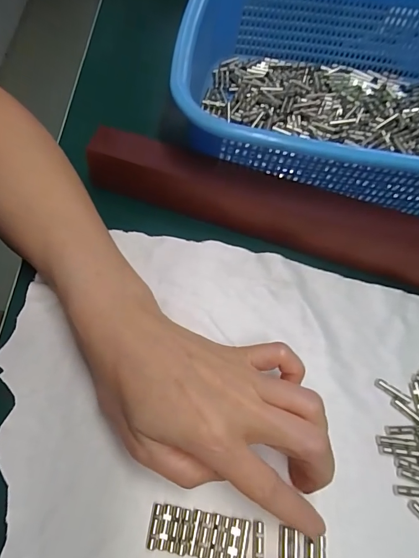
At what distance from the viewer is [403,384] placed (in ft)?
0.787

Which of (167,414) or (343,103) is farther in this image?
(343,103)

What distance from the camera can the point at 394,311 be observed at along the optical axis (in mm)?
265

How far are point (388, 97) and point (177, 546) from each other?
385 millimetres

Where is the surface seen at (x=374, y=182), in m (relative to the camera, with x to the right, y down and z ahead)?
(0.105, -0.062, 0.261)

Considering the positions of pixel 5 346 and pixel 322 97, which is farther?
pixel 322 97

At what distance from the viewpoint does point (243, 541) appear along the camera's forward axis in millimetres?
184

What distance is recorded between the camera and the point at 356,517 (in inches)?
7.98

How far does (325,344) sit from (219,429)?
108 mm

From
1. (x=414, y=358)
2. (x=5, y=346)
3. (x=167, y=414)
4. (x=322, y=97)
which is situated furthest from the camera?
(x=322, y=97)

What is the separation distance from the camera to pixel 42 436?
7.56 inches

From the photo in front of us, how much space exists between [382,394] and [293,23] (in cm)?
32.1

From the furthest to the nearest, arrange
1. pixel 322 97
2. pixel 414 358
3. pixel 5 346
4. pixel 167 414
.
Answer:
1. pixel 322 97
2. pixel 414 358
3. pixel 5 346
4. pixel 167 414

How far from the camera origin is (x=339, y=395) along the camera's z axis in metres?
0.233

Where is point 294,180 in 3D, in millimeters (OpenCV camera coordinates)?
(56, -67, 266)

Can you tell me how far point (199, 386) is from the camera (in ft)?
0.582

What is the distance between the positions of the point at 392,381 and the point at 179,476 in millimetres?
145

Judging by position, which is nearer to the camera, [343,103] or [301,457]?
[301,457]

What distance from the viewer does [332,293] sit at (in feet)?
0.867

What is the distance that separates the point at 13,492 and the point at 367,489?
0.624 ft

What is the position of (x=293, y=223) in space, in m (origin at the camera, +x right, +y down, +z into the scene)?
(0.055, -0.037, 0.265)

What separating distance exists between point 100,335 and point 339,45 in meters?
0.349

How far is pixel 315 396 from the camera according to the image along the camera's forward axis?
0.607 ft
